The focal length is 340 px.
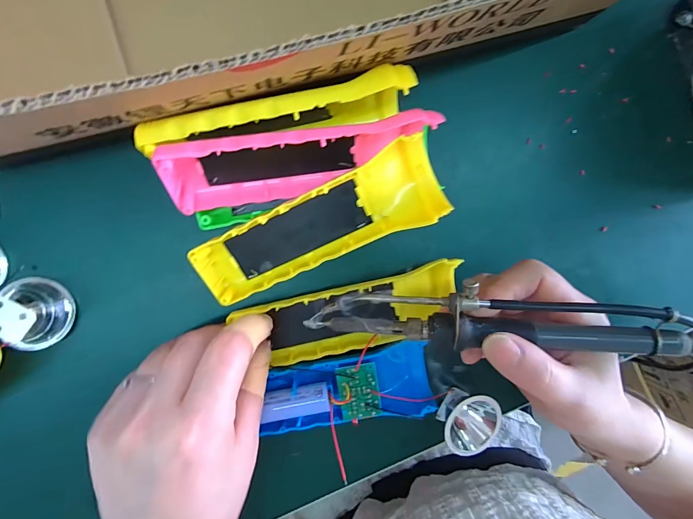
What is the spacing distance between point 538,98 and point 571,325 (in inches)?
6.55

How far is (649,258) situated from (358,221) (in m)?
0.239

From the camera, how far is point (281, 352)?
23.3 centimetres

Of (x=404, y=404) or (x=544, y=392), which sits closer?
(x=544, y=392)

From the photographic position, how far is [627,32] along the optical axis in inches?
9.55

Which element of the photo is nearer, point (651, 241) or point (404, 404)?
point (404, 404)

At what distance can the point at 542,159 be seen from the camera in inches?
9.80

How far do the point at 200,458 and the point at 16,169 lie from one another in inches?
8.38

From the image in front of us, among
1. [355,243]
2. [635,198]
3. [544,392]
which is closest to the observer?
[544,392]

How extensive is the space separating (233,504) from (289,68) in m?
0.216

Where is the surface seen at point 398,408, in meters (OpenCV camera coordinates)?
(0.035, 0.100, 0.229)

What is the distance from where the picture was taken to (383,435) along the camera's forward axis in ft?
0.886

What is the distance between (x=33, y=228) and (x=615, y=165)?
0.404 m

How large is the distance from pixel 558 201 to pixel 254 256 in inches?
8.88

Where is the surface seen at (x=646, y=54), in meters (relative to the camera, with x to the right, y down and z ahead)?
(0.217, -0.148, 0.247)

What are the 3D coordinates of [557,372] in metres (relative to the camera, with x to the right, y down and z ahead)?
(0.103, 0.055, 0.167)

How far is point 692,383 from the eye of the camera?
2.138 ft

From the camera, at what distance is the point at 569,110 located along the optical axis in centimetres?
24.9

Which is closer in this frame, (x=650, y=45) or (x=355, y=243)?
(x=355, y=243)

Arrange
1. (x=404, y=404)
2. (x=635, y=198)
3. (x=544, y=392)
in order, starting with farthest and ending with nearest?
1. (x=635, y=198)
2. (x=404, y=404)
3. (x=544, y=392)

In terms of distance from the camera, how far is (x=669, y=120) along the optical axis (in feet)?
0.841

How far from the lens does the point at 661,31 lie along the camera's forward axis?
24.7 centimetres

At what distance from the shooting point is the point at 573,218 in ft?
0.849
